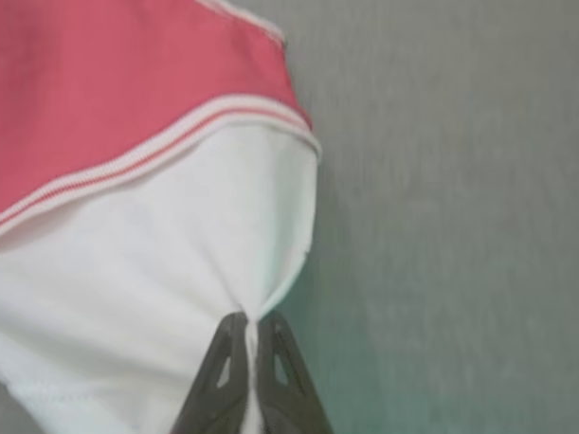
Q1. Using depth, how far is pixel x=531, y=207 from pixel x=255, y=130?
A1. 102 millimetres.

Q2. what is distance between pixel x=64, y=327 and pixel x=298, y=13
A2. 178 millimetres.

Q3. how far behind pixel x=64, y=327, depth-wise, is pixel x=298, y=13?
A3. 110 millimetres.

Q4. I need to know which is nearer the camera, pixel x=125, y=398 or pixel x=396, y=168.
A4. Pixel x=125, y=398.

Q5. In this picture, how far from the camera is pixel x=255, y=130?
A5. 154 millimetres.

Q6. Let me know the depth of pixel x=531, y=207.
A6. 176 millimetres.

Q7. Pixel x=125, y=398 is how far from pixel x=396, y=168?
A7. 126 millimetres.

